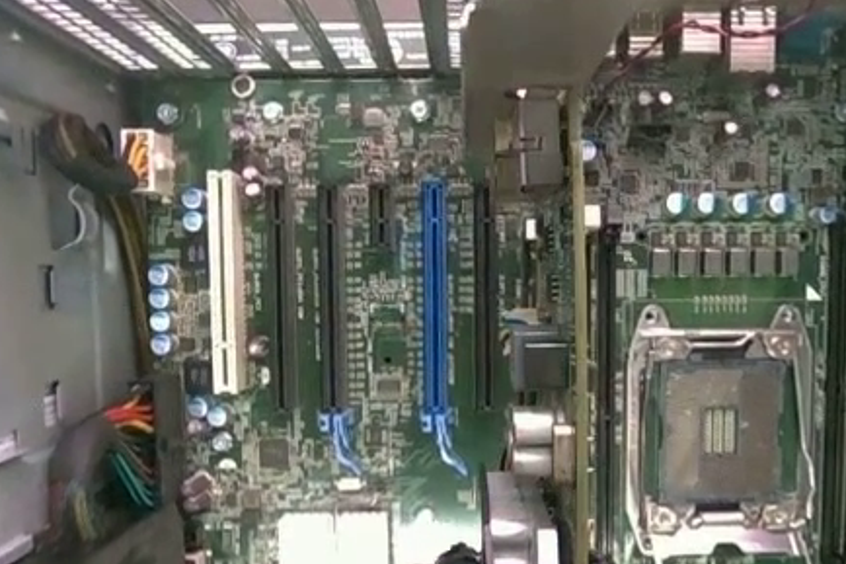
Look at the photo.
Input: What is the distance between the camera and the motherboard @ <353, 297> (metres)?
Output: 0.308 metres, roughly.
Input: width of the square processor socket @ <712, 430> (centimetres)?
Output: Something like 5.4 centimetres.
